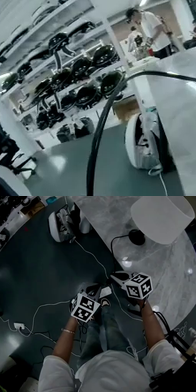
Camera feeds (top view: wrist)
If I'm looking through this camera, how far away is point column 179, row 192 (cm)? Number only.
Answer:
61.0
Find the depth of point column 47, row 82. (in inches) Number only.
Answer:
79.7
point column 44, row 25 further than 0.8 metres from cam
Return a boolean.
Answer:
True
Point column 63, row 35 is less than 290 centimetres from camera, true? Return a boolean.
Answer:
True
